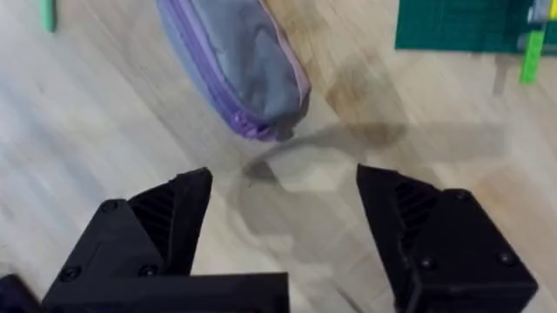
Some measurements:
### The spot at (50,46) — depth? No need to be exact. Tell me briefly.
Roughly 320 mm from the viewpoint.

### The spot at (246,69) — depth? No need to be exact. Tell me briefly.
Roughly 219 mm from the viewpoint.

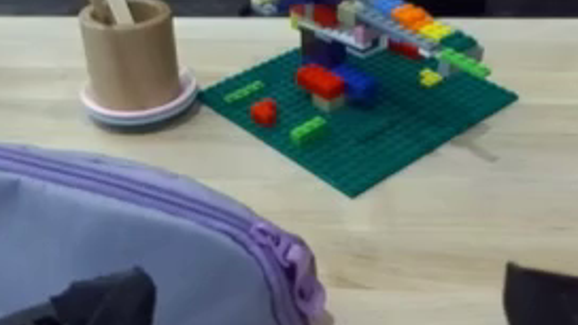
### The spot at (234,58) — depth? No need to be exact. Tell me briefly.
Roughly 602 mm from the viewpoint.

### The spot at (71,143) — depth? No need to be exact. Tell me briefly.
Roughly 520 mm from the viewpoint.

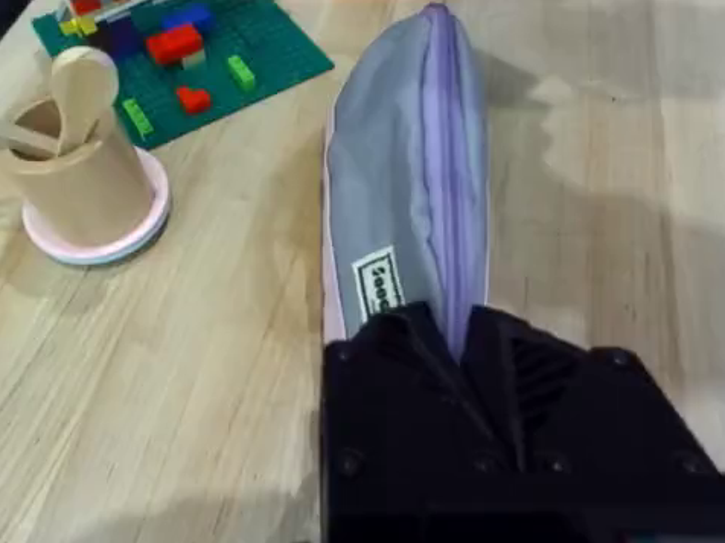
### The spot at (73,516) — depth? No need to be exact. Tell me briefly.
Roughly 229 mm from the viewpoint.

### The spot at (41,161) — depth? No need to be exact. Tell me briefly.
Roughly 256 mm from the viewpoint.

